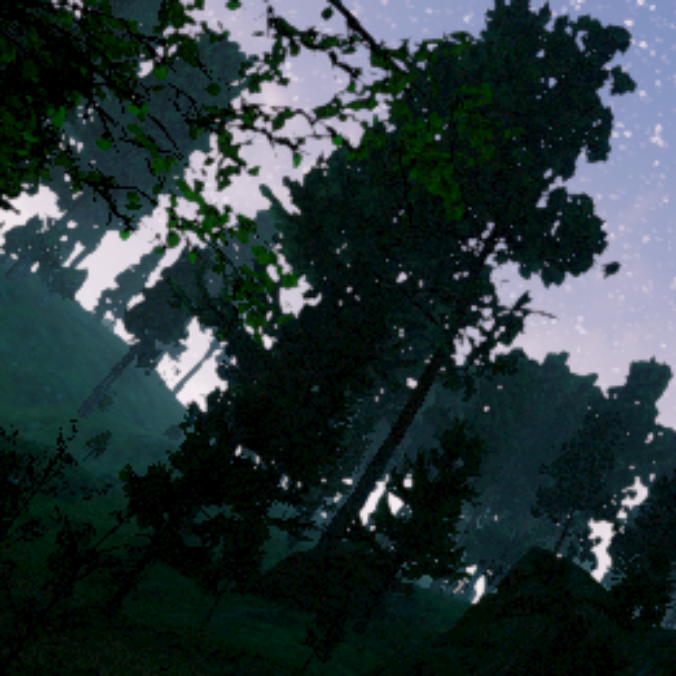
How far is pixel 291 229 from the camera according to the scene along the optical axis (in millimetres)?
79793

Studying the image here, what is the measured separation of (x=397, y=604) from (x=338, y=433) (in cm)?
1740

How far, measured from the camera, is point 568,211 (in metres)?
65.1

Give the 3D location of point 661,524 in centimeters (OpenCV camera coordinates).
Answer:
(2808, 1616, 6668)

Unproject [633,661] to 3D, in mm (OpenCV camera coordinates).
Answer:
(11675, 12882, 30110)

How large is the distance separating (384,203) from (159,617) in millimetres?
40430

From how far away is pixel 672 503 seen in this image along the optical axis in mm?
67061

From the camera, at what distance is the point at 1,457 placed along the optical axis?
46.9 metres

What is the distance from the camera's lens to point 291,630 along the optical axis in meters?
51.1

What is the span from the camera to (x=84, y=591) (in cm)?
5195

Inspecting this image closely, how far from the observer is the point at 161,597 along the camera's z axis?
183 feet

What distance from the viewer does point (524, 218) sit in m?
65.9

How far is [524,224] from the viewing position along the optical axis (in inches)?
2615

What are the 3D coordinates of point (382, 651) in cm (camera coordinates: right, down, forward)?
(301, 2078, 5320)
